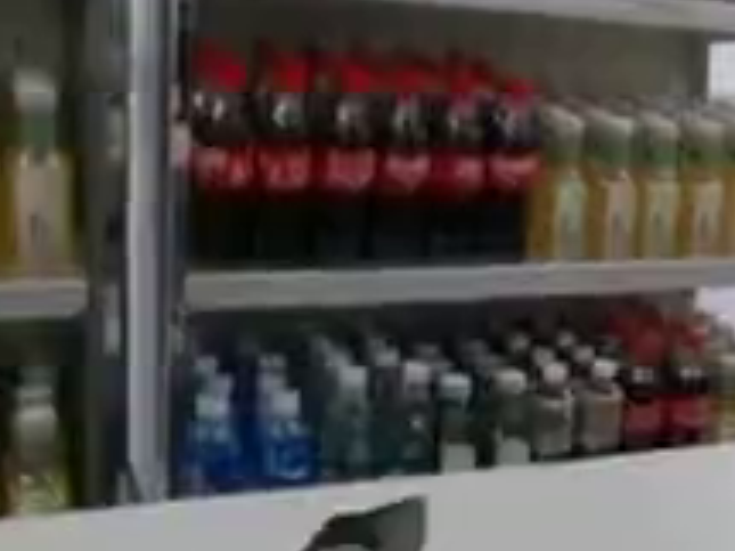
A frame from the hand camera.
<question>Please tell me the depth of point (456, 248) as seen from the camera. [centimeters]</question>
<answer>approximately 143.6 cm</answer>
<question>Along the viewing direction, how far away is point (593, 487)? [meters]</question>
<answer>approximately 0.655 m</answer>
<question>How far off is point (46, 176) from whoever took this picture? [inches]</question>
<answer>approximately 49.4 in</answer>
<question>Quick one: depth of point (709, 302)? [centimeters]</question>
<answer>approximately 220.0 cm</answer>
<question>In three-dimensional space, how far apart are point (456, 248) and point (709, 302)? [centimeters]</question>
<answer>approximately 95.9 cm</answer>
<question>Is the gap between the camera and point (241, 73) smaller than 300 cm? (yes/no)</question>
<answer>yes</answer>
